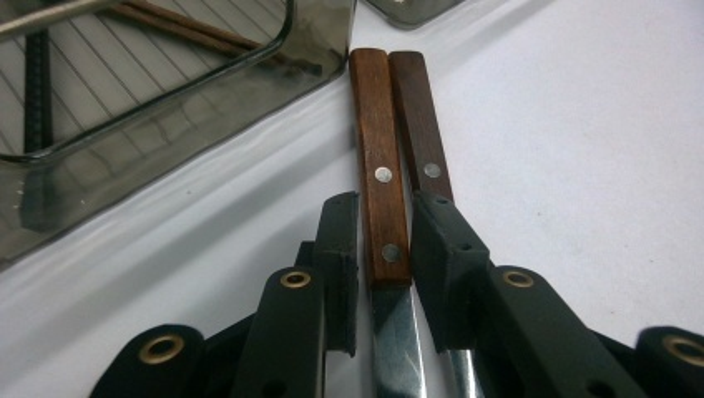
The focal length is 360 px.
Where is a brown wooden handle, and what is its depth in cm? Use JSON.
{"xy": [377, 150], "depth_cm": 11.4}
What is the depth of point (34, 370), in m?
0.096
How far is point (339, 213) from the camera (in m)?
0.092
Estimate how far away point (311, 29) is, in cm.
12.2
